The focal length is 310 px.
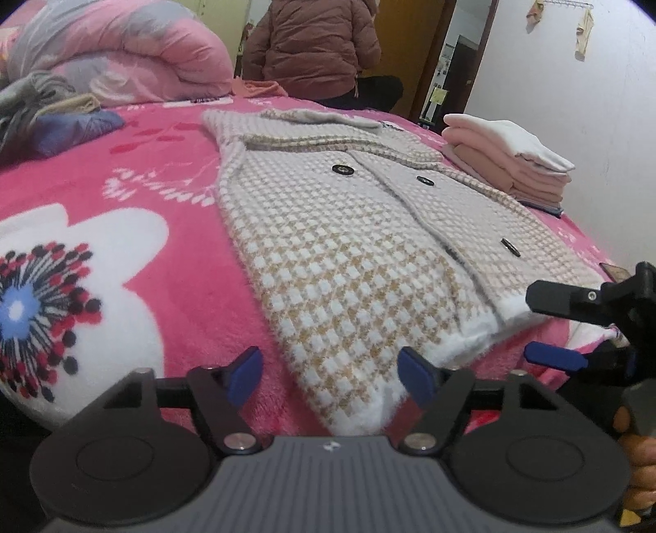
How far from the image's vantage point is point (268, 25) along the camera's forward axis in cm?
81.7

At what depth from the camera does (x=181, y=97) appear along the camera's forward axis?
0.669m

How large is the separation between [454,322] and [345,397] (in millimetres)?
90

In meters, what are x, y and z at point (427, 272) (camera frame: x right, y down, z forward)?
(0.069, -0.006, 0.211)

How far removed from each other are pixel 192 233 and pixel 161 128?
39.0cm

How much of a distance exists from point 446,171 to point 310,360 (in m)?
0.495

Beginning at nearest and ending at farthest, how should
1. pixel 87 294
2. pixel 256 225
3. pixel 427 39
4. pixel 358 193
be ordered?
pixel 87 294 → pixel 256 225 → pixel 358 193 → pixel 427 39

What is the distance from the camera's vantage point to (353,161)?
396mm

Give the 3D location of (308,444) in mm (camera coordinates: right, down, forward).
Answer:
(-5, 36, 61)

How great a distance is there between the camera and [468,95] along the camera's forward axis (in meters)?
1.739

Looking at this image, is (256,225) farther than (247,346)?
Yes

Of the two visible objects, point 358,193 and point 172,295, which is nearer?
point 172,295

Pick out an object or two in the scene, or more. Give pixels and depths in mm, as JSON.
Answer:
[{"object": "checked cardigan", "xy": [349, 230], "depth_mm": 234}]

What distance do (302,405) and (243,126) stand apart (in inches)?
15.74

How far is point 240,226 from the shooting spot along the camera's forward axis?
8.17 inches

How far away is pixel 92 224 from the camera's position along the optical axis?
0.189m

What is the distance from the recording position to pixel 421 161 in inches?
20.92

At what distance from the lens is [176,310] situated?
0.528 ft
